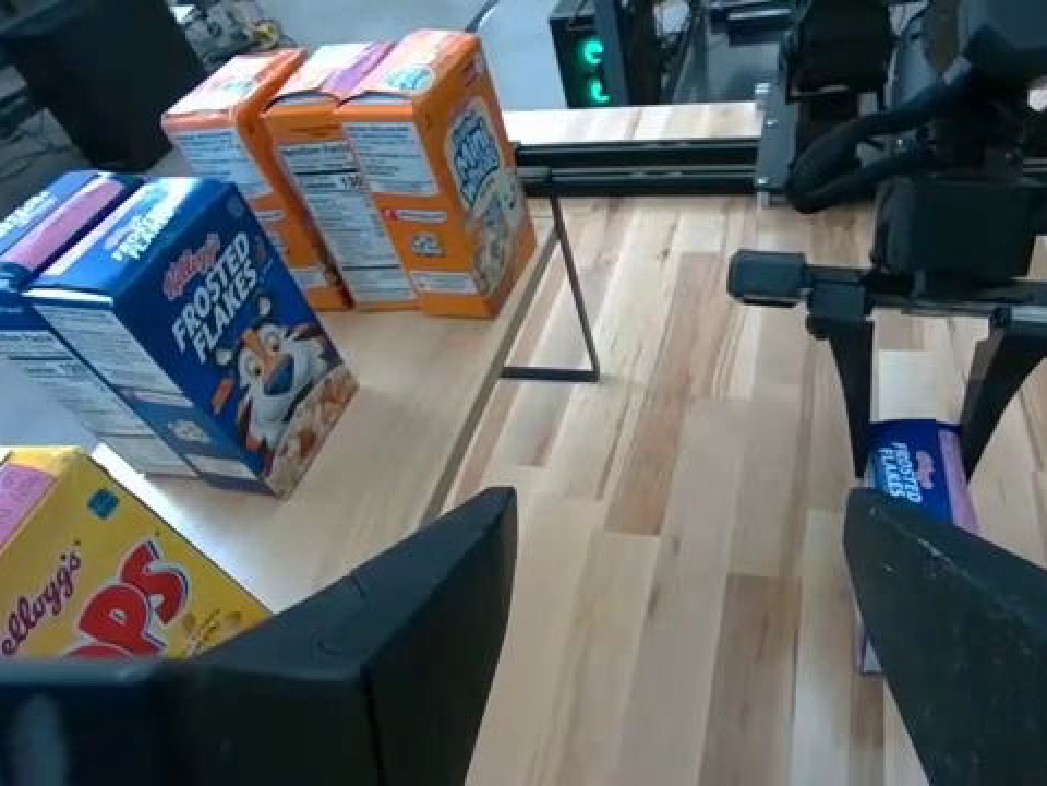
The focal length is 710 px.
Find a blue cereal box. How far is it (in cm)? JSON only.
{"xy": [173, 302], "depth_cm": 25.6}
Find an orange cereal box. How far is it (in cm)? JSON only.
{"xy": [299, 118], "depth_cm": 31.2}
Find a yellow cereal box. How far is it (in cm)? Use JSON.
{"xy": [62, 575], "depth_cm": 17.8}
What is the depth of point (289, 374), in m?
0.313
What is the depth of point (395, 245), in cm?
35.4
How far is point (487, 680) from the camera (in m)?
0.092
